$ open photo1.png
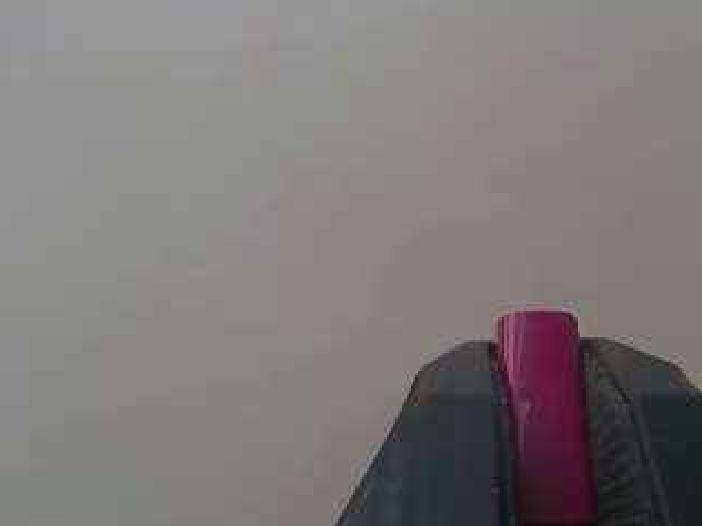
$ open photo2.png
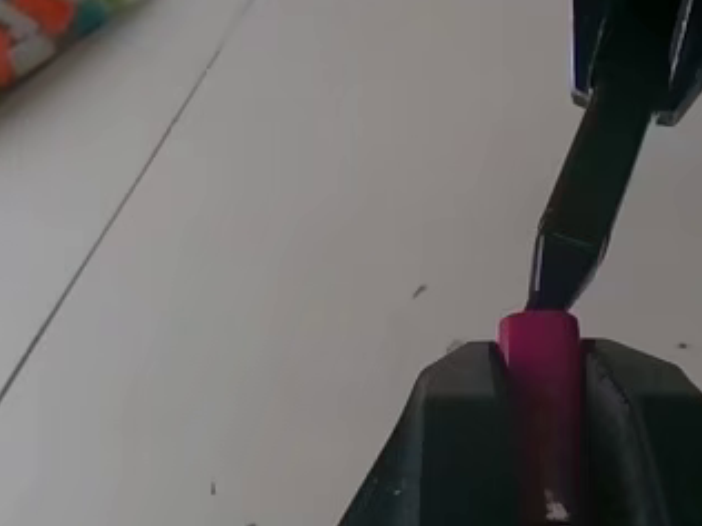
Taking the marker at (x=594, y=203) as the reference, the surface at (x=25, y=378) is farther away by 184 millimeters.
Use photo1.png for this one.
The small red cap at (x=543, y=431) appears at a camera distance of 84 millimeters.
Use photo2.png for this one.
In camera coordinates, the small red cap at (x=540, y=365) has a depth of 93 millimeters.
